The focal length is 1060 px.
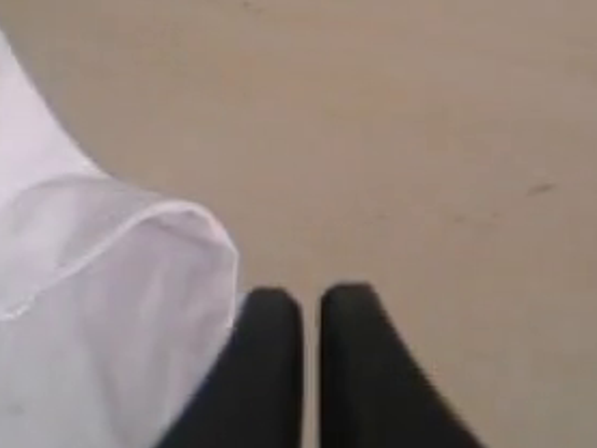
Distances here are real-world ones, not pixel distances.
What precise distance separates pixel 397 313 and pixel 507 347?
0.041 meters

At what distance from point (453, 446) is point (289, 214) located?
13.52 inches

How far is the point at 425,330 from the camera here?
0.385m

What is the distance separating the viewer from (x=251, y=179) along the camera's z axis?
443mm

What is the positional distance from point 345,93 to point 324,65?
0.022 m

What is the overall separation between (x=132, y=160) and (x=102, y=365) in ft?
0.349

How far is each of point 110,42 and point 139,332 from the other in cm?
17.7

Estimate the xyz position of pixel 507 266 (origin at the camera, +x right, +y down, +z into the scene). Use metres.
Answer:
(0.077, 0.015, 0.394)

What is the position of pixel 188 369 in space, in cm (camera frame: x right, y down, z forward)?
(-3.8, 5.0, 38.2)

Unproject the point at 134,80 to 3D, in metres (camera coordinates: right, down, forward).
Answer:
(-0.077, -0.067, 0.493)

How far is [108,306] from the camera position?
1.309 feet

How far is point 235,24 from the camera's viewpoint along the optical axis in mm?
503

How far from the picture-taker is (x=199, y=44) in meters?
0.499

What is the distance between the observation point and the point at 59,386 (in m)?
0.384

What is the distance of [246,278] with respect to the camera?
413mm

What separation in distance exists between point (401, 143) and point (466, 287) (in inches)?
2.96

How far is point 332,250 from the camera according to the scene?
413 millimetres

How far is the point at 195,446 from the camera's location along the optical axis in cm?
8.7
